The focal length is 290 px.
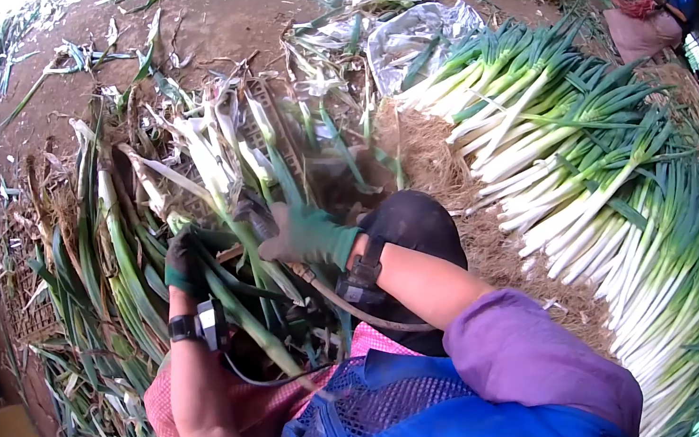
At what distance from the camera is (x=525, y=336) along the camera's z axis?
8.26 inches

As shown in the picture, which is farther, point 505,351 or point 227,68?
point 227,68

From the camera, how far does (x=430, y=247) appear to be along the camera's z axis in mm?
407

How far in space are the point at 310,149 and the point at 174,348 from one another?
2.274 feet

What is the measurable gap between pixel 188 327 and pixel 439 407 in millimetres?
327

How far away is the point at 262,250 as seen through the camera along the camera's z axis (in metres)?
0.389

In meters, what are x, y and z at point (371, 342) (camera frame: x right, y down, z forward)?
(0.039, 0.209, 0.462)

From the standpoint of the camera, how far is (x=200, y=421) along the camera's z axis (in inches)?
10.16

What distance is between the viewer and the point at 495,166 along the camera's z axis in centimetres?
72.0

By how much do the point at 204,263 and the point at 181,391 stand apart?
194 millimetres

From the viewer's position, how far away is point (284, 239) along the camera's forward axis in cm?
38.5

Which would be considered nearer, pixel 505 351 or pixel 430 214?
pixel 505 351

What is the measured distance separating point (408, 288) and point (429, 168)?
0.510m

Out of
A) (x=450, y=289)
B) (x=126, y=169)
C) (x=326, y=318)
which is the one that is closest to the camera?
(x=450, y=289)

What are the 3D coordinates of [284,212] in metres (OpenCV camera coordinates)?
(-0.092, -0.008, 0.409)

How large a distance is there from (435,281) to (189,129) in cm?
57.7

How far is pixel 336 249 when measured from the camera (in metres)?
0.366

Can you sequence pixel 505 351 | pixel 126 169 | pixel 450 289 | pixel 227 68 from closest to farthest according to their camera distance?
pixel 505 351
pixel 450 289
pixel 126 169
pixel 227 68

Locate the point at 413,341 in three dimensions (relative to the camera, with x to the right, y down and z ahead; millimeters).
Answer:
(102, 190, 419)

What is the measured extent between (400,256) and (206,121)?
1.669ft

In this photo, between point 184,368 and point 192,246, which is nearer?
point 184,368

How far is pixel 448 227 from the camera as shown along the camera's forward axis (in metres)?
0.418

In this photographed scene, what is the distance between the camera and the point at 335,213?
0.847 metres
